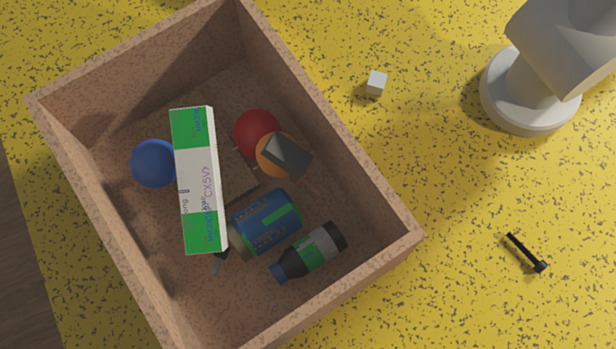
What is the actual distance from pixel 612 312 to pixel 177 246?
0.594 meters

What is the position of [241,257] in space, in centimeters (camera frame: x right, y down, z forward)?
(-8.6, 10.6, 75.2)

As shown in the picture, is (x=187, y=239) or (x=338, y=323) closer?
(x=187, y=239)

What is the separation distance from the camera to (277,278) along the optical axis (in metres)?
0.757

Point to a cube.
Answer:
[376, 83]

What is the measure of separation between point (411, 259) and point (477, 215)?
114 millimetres

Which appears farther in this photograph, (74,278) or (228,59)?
(228,59)

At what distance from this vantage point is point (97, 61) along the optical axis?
2.323 ft

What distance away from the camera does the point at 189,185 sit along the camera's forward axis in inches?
28.06

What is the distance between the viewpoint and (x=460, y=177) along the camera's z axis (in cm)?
83.8

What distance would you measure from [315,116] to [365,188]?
0.359ft

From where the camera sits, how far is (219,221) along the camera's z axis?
714mm

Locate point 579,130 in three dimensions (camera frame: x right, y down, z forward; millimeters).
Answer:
(400, -65, 859)

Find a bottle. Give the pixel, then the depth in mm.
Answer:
(309, 253), 758 mm

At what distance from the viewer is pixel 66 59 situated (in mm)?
900

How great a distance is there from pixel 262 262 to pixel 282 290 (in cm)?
4.7

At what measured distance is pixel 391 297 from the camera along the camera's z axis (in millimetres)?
786

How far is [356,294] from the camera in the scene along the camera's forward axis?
2.586 feet

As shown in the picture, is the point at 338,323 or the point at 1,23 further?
the point at 1,23
